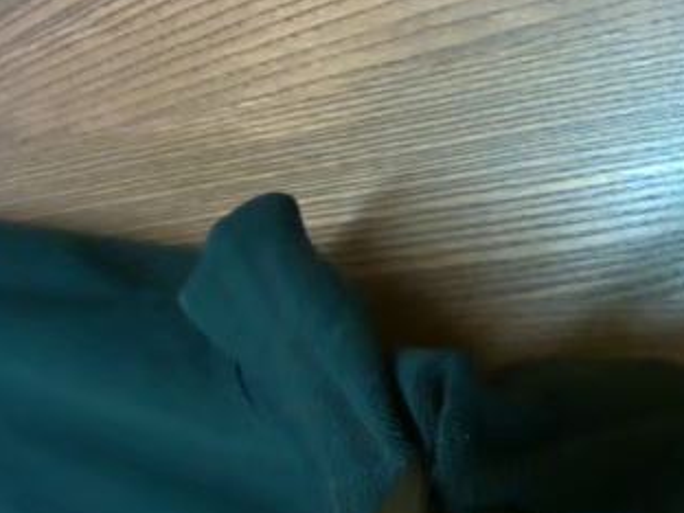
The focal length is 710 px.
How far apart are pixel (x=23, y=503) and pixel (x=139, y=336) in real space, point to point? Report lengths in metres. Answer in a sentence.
The real-world distance between pixel (x=23, y=503) and pixel (x=139, y=336) is approximately 0.111 m.

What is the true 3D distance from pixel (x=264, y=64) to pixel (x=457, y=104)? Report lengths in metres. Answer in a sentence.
Taking depth into account, pixel (x=264, y=64) and pixel (x=457, y=104) are 0.093 m apart.

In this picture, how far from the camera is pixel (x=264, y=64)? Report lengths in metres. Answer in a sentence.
The depth at pixel (x=264, y=64) is 0.311 m.

